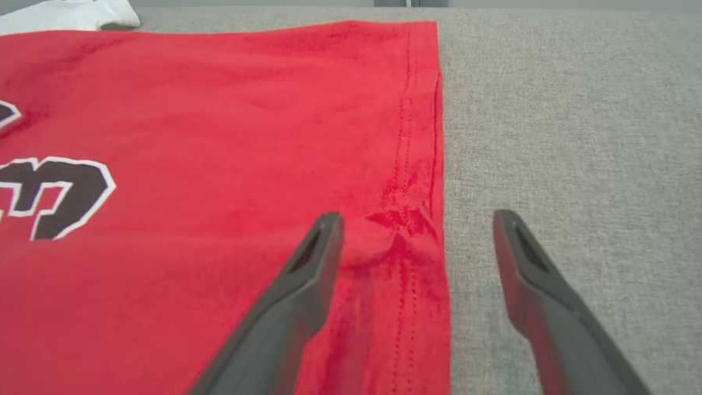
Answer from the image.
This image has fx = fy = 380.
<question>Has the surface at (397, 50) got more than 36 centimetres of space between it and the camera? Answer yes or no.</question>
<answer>No</answer>
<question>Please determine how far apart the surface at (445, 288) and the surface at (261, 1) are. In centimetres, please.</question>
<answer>About 60.2 centimetres</answer>
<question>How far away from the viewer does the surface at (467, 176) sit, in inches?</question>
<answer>About 6.7 inches</answer>
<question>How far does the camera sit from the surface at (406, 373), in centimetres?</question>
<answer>About 12.6 centimetres</answer>
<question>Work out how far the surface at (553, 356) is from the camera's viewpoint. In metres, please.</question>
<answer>About 0.067 metres</answer>
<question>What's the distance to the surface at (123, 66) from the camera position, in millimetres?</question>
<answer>About 235 millimetres</answer>
